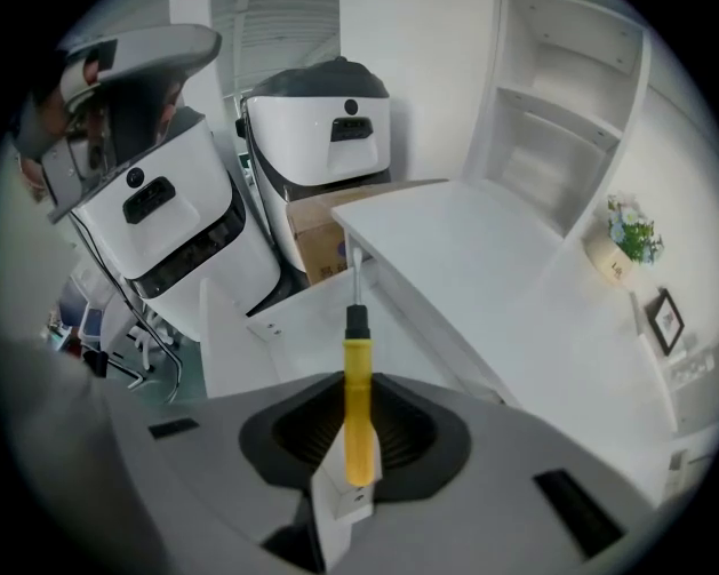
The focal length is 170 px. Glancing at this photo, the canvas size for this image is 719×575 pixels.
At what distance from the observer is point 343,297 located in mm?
366

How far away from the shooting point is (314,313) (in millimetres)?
351

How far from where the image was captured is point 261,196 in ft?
2.100

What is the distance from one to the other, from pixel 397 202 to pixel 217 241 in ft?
1.945

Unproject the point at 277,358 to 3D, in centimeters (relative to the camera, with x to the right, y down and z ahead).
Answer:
(-16.6, 14.2, 31.4)

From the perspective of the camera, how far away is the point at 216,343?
15.7 centimetres

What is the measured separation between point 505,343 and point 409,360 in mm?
201

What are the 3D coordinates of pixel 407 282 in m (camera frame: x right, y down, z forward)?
(0.047, -0.004, 0.164)

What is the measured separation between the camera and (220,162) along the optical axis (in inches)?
15.92

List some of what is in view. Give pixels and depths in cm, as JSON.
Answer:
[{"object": "screwdriver", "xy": [354, 354], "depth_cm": 10.4}, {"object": "open white drawer", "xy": [298, 326], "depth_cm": 34.9}]

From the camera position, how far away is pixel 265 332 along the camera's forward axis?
308 mm

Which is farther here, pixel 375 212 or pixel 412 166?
pixel 412 166

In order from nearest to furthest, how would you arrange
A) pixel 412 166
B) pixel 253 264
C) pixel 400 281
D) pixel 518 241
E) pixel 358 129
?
pixel 400 281 → pixel 518 241 → pixel 358 129 → pixel 253 264 → pixel 412 166

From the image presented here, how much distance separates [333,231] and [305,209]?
101 mm

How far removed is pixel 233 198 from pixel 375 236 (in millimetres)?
599

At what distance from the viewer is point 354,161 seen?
555 millimetres

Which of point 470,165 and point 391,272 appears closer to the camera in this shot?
point 391,272

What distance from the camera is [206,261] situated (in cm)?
47.9
